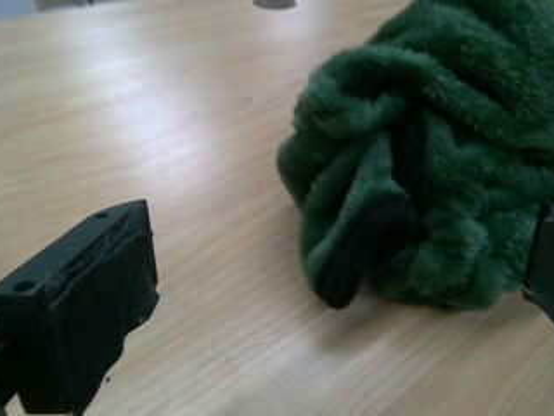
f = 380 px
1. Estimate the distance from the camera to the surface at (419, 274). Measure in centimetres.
15.0 cm
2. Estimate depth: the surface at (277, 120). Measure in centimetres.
26.1 cm
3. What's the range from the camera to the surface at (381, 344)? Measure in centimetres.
15.0 cm
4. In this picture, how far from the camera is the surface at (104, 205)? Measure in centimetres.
20.3 cm
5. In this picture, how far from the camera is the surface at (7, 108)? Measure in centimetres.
26.5 cm
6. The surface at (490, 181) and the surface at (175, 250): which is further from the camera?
the surface at (175, 250)
